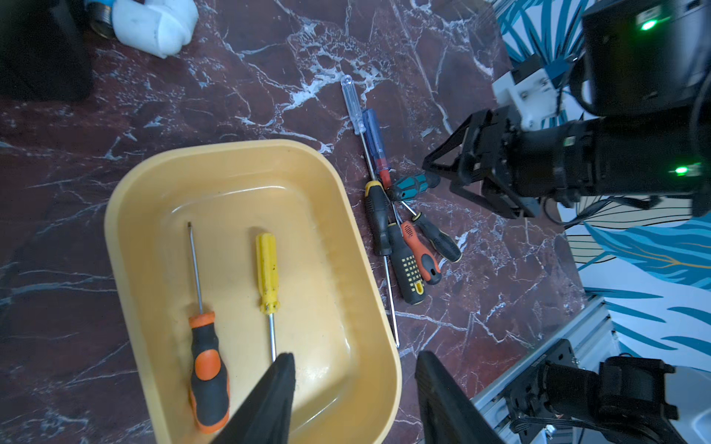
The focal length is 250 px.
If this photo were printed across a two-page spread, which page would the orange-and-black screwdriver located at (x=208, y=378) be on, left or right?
Left
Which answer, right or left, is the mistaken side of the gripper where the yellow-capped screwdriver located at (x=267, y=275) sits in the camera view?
Right
